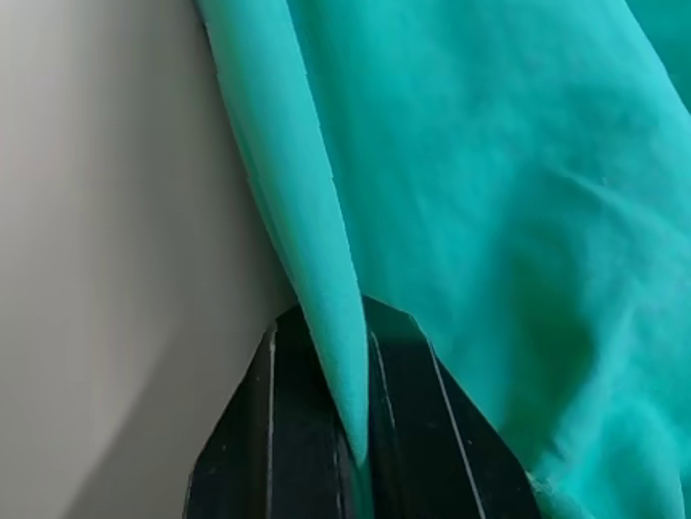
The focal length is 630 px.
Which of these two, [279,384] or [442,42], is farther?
[442,42]

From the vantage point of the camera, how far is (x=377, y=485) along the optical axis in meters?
0.062

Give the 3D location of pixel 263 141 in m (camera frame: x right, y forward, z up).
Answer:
(-0.010, 0.077, 0.015)

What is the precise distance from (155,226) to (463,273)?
1.85 inches

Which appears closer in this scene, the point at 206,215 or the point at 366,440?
the point at 366,440

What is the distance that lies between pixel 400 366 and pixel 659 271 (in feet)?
0.191

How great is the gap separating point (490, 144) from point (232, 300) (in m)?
0.048

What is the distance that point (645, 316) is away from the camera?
0.103 meters

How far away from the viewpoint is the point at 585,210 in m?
0.101

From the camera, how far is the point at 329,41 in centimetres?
10.3

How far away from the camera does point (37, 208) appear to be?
8.7 centimetres

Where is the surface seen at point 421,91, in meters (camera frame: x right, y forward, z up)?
(0.012, 0.103, 0.027)

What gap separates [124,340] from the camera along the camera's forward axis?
0.282 feet

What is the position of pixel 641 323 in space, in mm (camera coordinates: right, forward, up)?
(46, 102, -10)

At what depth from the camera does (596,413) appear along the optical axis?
0.098 meters

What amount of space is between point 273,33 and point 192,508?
5.7cm

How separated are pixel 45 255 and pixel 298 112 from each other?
0.041 m

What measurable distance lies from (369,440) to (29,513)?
4.3 centimetres

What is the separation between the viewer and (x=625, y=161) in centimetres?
10.6

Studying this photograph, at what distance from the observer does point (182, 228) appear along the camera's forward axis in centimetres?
9.6
